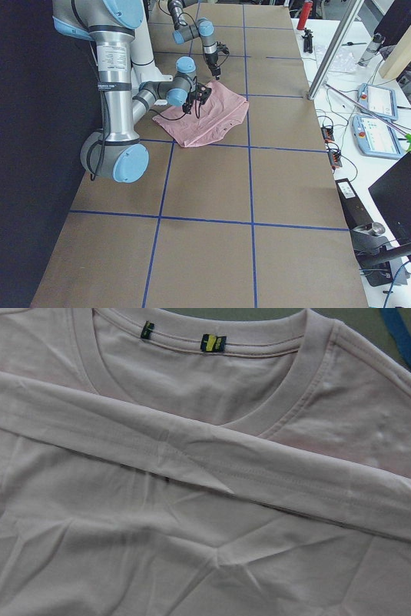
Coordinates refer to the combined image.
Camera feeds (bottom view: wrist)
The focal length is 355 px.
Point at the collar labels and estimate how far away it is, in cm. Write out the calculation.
Pixel: (213, 343)
Edges: (200, 343), (225, 343)
Apparent size = 225 - 200 = 25 px
Physical size ≈ 1.7 cm
Distance = focal length · physical size / apparent size = 355 · 1.7 / 25 = 24.1 cm
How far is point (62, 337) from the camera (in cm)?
27.4
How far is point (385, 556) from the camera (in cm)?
23.0
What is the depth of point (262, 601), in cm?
24.9
